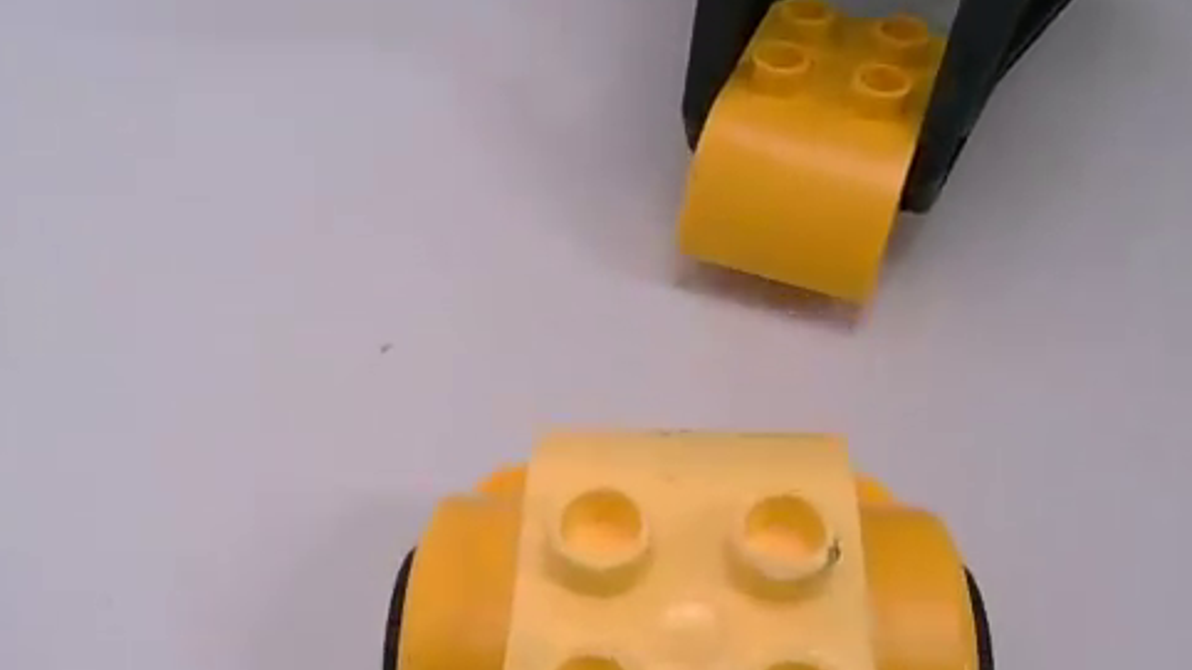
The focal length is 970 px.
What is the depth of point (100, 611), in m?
0.13
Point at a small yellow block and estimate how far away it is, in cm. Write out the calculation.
Position in the image: (812, 127)
Edge pixels: (710, 110), (909, 167)
Size in pixels = √((909 − 710)² + (167 − 110)²) = 207 px
Physical size ≈ 3.2 cm
Distance = focal length × physical size ÷ size in pixels = 970 × 3.2 ÷ 207 = 15.0 cm
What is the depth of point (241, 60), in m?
0.21
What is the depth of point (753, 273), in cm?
16.0
